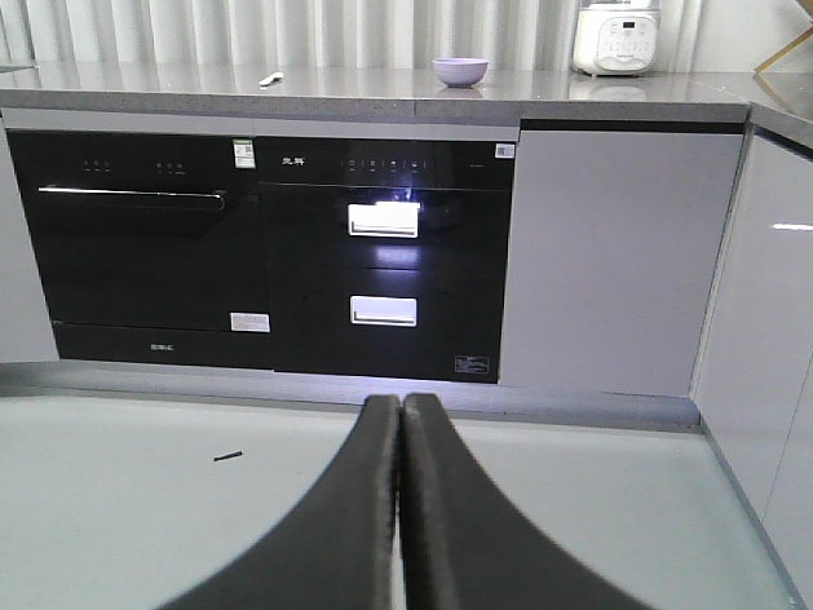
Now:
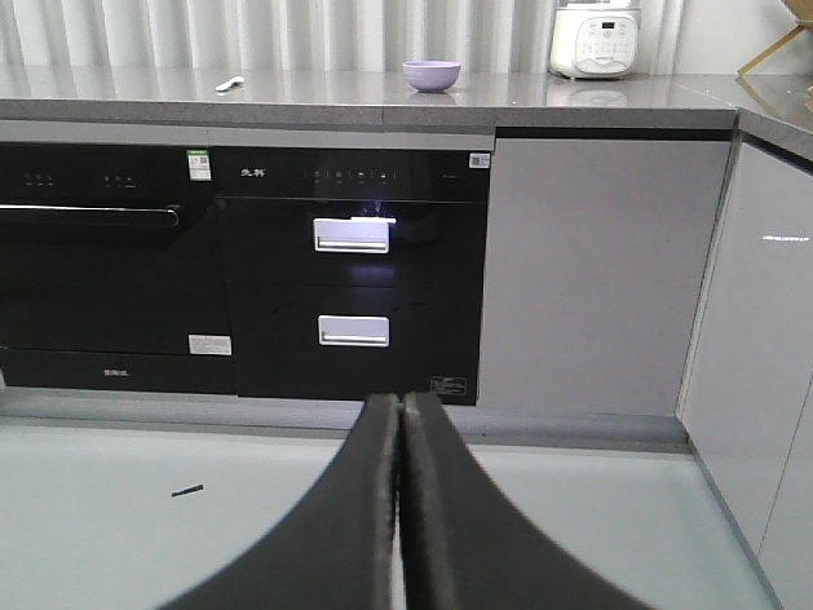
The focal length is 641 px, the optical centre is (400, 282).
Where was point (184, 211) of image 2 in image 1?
[229, 196]
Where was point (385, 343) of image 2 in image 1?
[413, 323]
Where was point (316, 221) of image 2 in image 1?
[350, 207]
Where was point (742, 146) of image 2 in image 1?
[754, 139]
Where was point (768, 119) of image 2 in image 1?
[778, 112]
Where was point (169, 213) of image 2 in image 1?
[216, 198]
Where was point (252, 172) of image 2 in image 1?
[292, 161]
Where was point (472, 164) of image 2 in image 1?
[498, 154]
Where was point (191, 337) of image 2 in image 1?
[233, 315]
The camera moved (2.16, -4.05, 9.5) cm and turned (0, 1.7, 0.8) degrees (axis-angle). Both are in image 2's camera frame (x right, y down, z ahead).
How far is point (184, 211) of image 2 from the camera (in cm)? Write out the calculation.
Same point in image 1: (229, 196)
Lens distortion: small
Without the rotation = (229, 196) rotated by (0, -1.7, -0.8) degrees = (207, 198)
Disparity in x = 207 − 184 = 23 px
Pixels from centre = 207 − 400 = -193 px
Depth = (focal length × move right − pixels from centre × move ahead) ÷ disparity = (641 × 2.16 − (-193) × 9.5) ÷ 23 = (1384.56 − (-1833.5)) ÷ 23 = 3218.06 ÷ 23 = 139.9 cm
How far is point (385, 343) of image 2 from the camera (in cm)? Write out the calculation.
Same point in image 1: (413, 323)
Lens distortion: small
Without the rotation = (413, 323) rotated by (0, -1.7, -0.8) degrees = (395, 323)
Disparity in y = 323 − 343 = -20 px
Pixels from centre = 323 − 282 = 41 px
Depth = (focal length × move down − pixels from centre × move ahead) ÷ disparity = (641 × (-4.05) − 41 × 9.5) ÷ (-20) = (-2596.05 − 389.5) ÷ (-20) = -2985.55 ÷ (-20) = 149.3 cm
